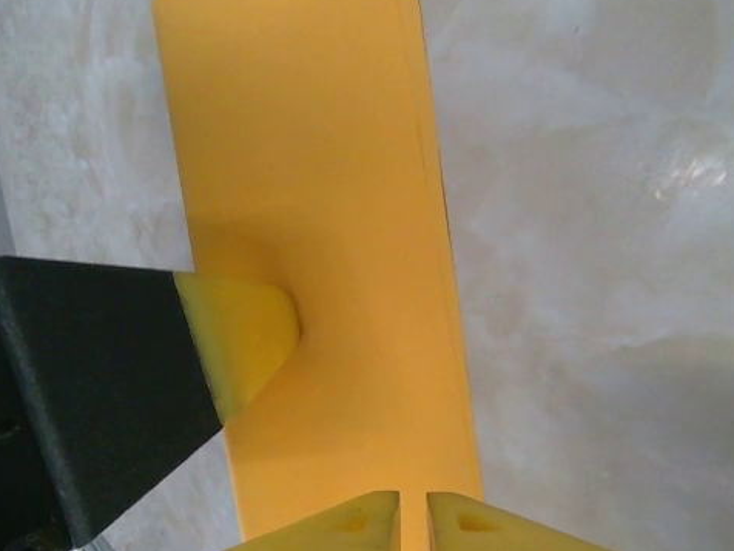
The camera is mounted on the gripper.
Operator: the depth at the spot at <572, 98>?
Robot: 0.101 meters
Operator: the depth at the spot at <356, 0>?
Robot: 0.140 meters
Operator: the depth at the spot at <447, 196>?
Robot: 0.129 meters
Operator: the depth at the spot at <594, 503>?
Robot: 0.112 meters
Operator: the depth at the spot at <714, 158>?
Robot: 0.084 meters
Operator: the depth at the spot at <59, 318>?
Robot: 0.123 meters
